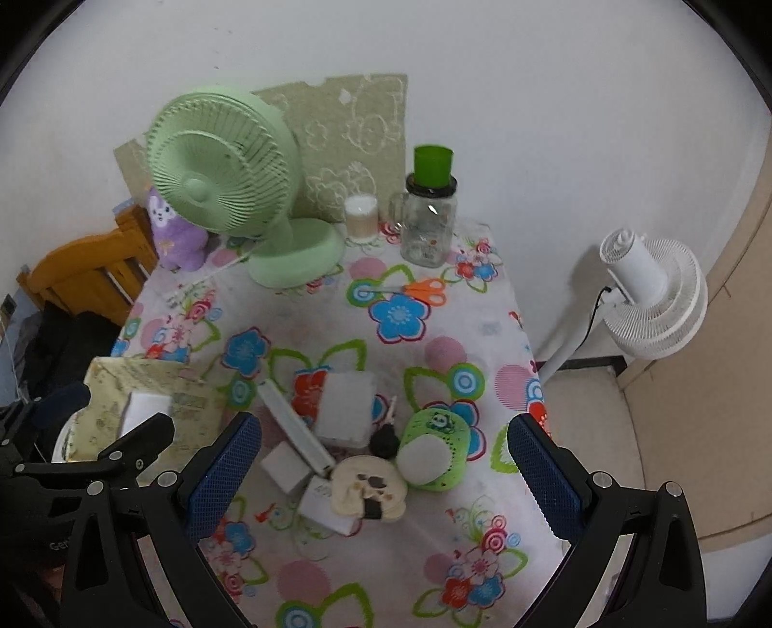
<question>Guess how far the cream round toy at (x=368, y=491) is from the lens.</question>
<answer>10.0 inches</answer>
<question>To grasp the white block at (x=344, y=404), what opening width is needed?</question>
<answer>2.3 inches</answer>
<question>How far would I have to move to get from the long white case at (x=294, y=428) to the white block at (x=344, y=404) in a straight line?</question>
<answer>2.4 inches</answer>
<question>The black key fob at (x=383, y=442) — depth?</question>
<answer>12.0 inches</answer>
